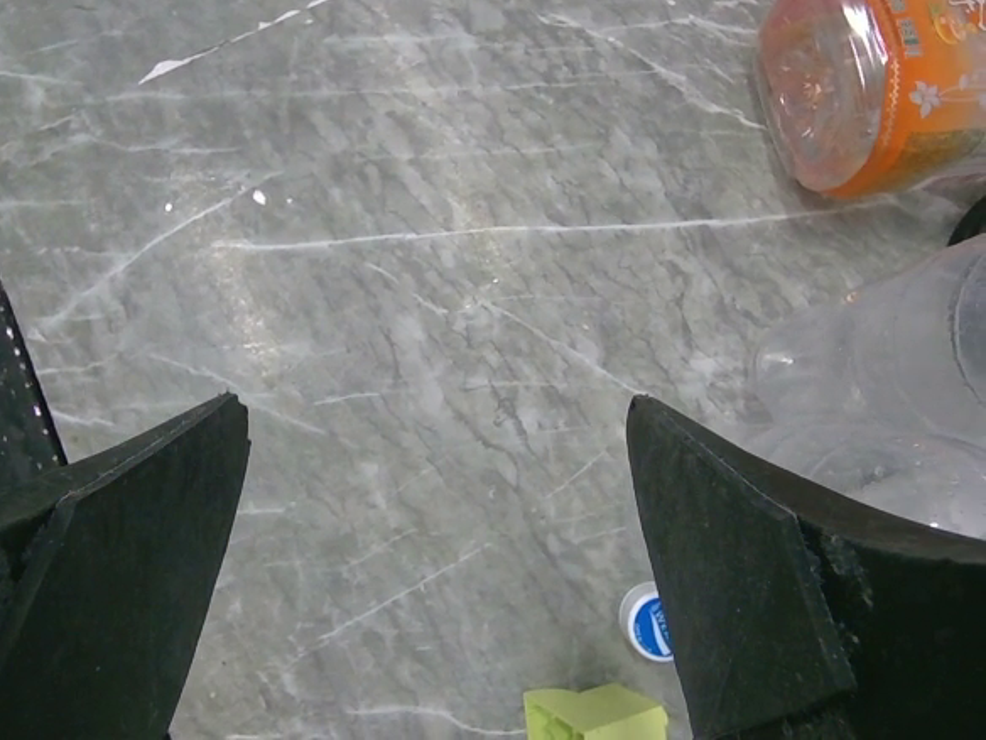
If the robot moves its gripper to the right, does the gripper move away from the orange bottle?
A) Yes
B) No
B
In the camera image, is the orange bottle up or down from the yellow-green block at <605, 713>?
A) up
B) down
A
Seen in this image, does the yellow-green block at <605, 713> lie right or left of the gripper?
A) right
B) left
A
